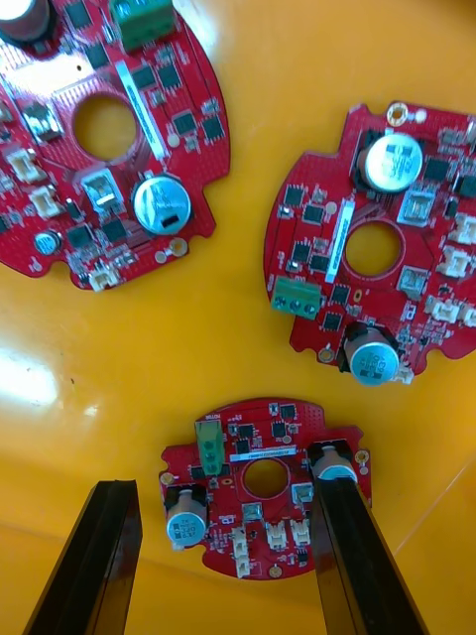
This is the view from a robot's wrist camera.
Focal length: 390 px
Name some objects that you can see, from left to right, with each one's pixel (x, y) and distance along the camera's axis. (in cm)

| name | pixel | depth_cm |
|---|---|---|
| red circuit board | [47, 216] | 11.9 |
| red circuit board | [283, 431] | 16.2 |
| red circuit board | [426, 300] | 13.5 |

